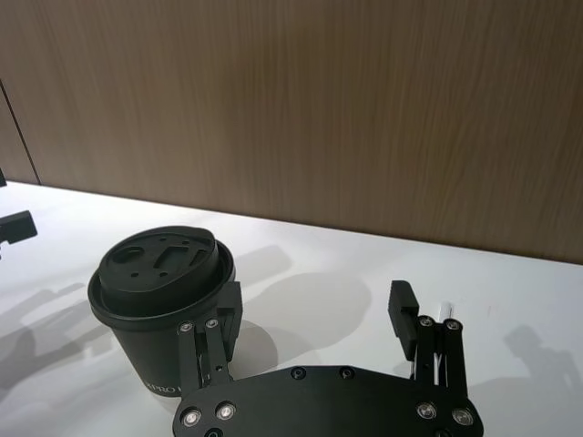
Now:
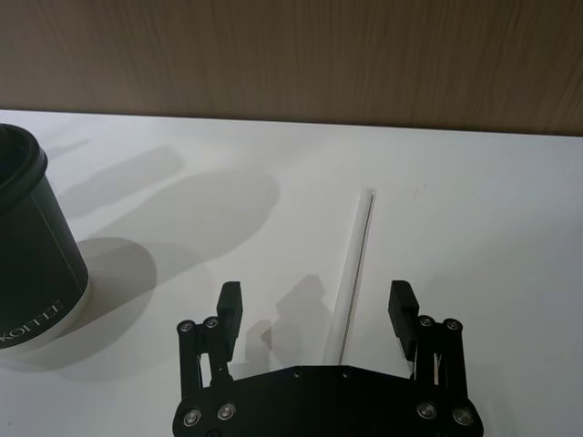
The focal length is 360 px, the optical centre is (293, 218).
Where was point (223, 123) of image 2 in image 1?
[319, 229]
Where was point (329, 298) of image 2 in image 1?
hidden
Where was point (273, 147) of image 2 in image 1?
[363, 255]
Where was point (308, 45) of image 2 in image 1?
[398, 179]
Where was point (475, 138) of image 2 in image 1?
[541, 264]
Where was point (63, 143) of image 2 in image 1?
hidden
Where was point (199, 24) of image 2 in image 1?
[313, 156]
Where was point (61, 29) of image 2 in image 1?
[208, 151]
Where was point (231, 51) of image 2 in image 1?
[335, 177]
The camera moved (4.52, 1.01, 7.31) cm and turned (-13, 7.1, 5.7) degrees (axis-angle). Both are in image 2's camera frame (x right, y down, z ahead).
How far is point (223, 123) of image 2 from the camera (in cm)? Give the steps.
In image 1: (319, 229)
Lens distortion: small
With the camera's turn undone = (319, 229) rotated by (13, -7.1, -5.7) degrees = (271, 146)
Shift in x = 271 - 223 = 48 px
Pixels from centre = 271 - 293 = -22 px
Depth = (focal length * move right - pixels from centre * move ahead) / shift = (360 * 4.52 - (-22) * 7.31) / 48 = (1627.2 - (-160.82)) / 48 = 1788.02 / 48 = 37.3 cm
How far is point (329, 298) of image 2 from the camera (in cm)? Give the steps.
In image 1: hidden, so can't triangulate
Depth: about 21.1 cm
